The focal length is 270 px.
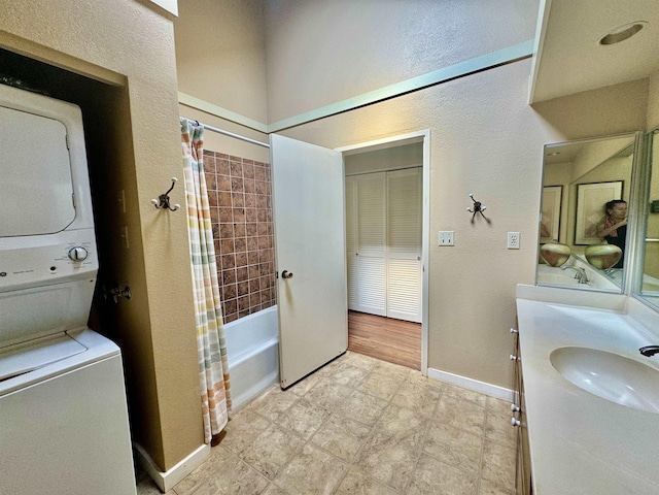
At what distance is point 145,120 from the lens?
1.18m

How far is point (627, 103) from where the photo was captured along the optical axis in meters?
1.42

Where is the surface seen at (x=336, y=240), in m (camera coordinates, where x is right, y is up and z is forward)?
(0.06, 0.06, 2.44)

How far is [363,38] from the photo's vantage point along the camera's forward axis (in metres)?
2.17

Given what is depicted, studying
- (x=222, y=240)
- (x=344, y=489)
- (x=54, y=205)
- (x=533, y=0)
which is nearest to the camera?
(x=54, y=205)

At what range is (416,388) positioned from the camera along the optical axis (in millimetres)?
2045

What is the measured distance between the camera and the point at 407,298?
3336 millimetres

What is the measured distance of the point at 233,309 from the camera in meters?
2.45

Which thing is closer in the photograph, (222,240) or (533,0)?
(533,0)

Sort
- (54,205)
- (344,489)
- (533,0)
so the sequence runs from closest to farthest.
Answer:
1. (54,205)
2. (344,489)
3. (533,0)

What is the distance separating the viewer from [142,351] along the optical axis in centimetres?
130

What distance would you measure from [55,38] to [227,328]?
197 centimetres

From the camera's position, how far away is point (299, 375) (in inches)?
85.0

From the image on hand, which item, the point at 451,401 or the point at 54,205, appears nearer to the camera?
the point at 54,205

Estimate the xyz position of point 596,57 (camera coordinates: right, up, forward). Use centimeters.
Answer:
(119, 84, 118)

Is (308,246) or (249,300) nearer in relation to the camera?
(308,246)

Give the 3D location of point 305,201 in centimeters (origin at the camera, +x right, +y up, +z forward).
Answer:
(-19, 37, 214)

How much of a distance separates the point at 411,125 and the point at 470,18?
0.71 metres

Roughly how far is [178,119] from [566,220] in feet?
7.40

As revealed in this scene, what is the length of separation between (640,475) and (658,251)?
127 cm

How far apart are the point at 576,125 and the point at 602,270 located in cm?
86

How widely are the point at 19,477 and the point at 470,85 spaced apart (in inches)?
112

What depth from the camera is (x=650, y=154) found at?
4.43 feet
